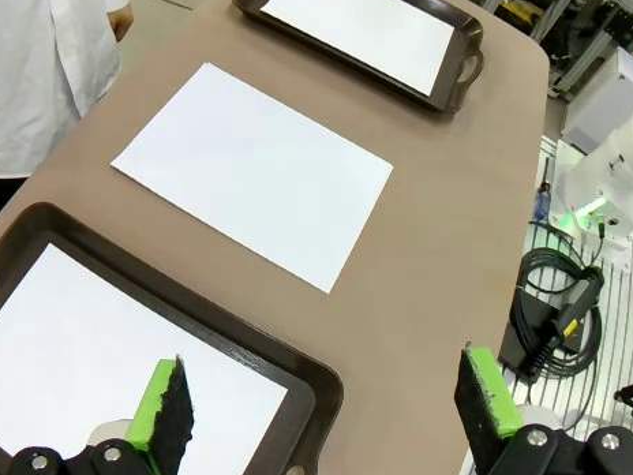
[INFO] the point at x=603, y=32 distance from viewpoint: 73.9 inches
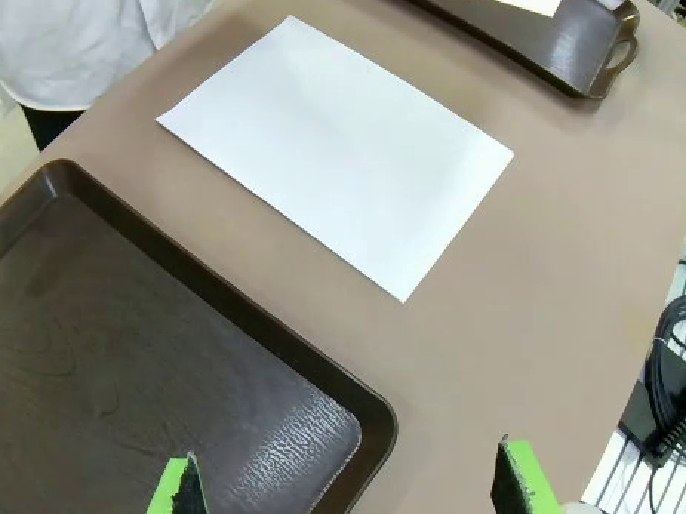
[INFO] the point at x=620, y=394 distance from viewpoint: 17.3 inches
